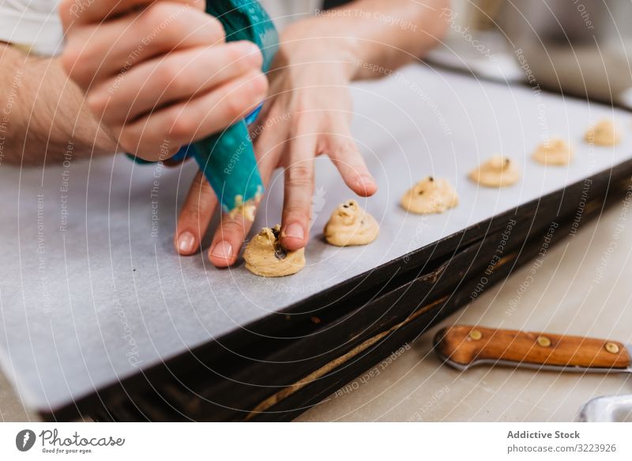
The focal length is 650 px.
From the lens, the point at (9, 145) is about 45.5 cm away.
The distance separating the piping bag tip near (231, 169) and the raw cookie dough near (272, 255) is roughly 6.7 cm.
The camera is separated from the piping bag tip near (231, 169) by 40.2 cm.
The range from the camera to the raw cookie dough near (272, 255) is 43.4 cm.
The distance from the camera to the point at (432, 228) comes out to 49.0 cm.
Straight-line distance, the point at (432, 228) to the point at (174, 99): 21.7 cm.
